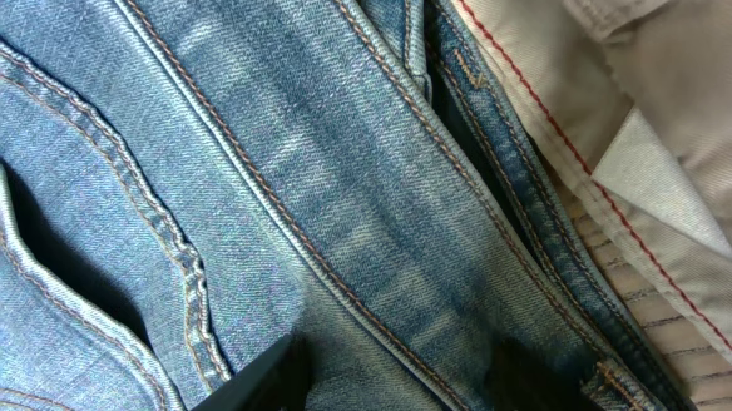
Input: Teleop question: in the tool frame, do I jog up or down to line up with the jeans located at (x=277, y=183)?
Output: Up.
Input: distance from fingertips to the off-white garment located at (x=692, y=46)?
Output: Approximately 0.081 meters.
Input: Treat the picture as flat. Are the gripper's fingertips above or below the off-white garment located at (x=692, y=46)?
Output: Below.
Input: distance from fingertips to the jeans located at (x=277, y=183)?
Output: Approximately 0.048 meters.
